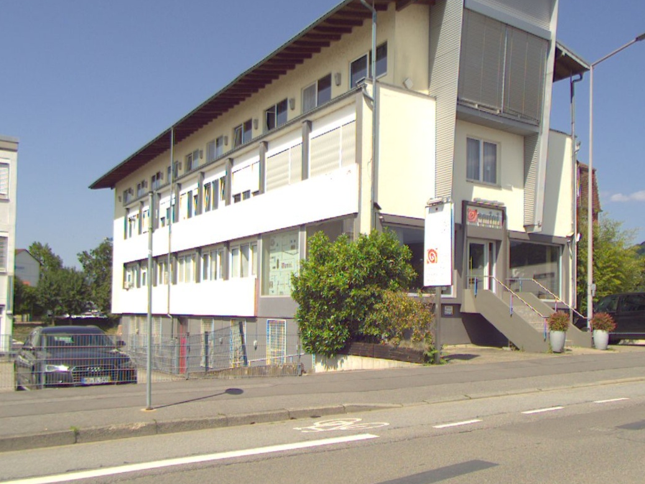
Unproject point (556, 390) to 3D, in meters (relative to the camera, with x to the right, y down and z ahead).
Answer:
(4.38, 2.67, 11.39)

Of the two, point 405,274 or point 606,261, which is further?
point 606,261

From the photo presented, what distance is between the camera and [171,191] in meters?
35.5

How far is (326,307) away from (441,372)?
546 cm

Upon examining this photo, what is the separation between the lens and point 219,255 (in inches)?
1181

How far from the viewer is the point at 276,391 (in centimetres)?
1018

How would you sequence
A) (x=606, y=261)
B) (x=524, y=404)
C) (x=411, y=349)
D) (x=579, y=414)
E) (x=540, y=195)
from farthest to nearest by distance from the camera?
(x=606, y=261) > (x=540, y=195) > (x=411, y=349) > (x=524, y=404) > (x=579, y=414)

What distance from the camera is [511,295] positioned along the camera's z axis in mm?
22774

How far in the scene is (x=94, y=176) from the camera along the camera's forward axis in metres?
49.8

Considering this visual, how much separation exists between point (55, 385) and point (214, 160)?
830 inches

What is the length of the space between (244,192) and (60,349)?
60.5ft

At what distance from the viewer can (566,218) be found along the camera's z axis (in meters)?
25.9

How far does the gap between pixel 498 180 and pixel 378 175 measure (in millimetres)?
5939

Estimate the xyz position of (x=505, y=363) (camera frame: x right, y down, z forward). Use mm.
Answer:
(4439, 2836, 14820)

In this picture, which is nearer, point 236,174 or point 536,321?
point 536,321

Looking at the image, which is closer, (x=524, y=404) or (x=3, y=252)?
(x=524, y=404)

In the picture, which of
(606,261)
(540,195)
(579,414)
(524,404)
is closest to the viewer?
(579,414)

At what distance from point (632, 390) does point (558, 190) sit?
16.0 meters

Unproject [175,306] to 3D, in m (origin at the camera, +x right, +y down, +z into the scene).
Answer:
(-7.98, 3.35, 32.82)

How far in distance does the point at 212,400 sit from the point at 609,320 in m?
15.4

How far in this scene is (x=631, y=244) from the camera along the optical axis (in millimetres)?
26332

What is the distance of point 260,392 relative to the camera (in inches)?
391

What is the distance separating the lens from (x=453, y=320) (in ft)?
72.2
